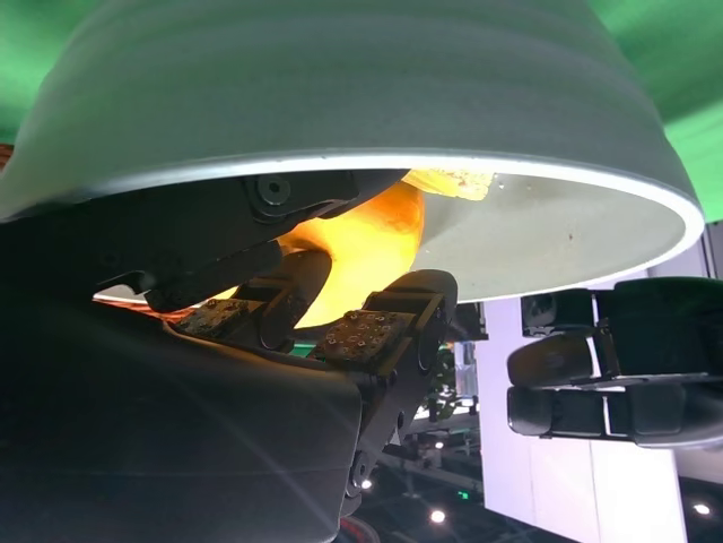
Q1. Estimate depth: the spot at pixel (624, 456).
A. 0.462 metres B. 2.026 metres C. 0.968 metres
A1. B. 2.026 metres

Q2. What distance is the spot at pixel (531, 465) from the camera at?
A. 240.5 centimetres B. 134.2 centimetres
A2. A. 240.5 centimetres

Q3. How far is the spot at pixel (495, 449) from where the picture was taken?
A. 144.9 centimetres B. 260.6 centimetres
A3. B. 260.6 centimetres

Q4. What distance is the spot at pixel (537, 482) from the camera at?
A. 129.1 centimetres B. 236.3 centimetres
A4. B. 236.3 centimetres

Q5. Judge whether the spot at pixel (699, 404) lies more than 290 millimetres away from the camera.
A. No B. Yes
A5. A. No

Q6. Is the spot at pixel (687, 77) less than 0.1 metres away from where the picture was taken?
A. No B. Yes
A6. A. No

